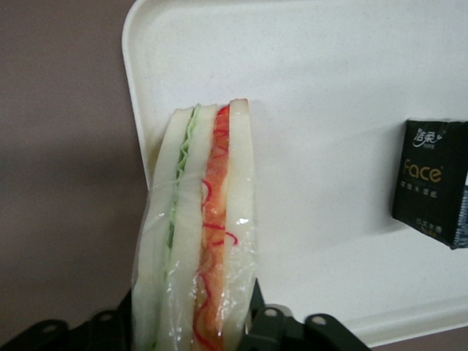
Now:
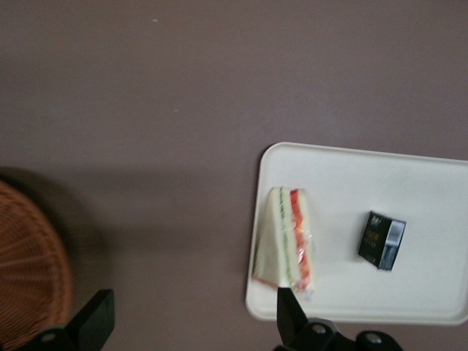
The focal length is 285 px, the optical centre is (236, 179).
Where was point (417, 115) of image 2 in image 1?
out of view
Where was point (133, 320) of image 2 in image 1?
out of view
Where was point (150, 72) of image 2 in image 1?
out of view
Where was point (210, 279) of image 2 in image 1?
hidden
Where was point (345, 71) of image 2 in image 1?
out of view
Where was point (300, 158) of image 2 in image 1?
[225, 25]
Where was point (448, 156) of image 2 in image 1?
out of view
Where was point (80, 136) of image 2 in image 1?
out of view
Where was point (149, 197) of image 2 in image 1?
out of view
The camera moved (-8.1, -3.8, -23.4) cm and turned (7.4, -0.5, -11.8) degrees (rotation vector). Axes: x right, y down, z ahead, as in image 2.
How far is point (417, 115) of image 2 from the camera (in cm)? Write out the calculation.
Match in image 1: out of view, so can't triangulate
Depth: about 42.9 cm
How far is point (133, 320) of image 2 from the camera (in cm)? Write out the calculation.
Match in image 1: out of view, so can't triangulate
Depth: about 41.0 cm
